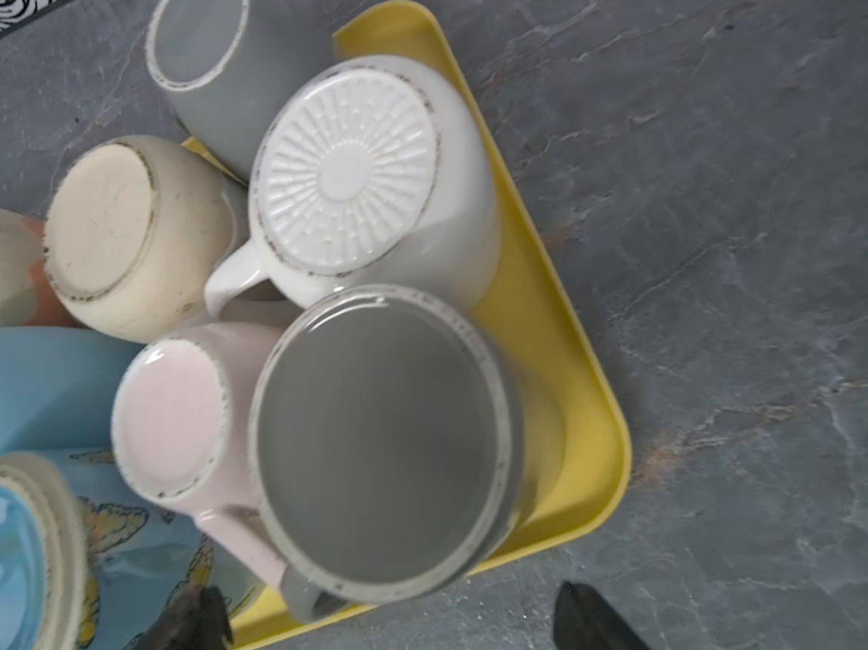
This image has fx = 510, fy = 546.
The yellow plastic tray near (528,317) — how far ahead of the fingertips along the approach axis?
Something like 14.4cm.
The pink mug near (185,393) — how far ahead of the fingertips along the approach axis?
Something like 7.8cm.
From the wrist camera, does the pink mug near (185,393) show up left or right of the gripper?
Left, I think.
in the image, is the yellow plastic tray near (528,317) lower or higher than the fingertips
In the image, the yellow plastic tray near (528,317) appears higher than the fingertips.
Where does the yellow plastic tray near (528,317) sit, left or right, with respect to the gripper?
Right, I think.
